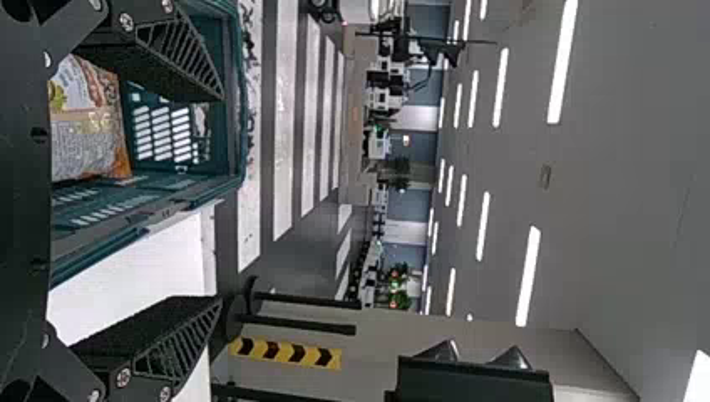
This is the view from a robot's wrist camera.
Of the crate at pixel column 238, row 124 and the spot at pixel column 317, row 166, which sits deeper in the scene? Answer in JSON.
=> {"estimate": "spot at pixel column 317, row 166"}
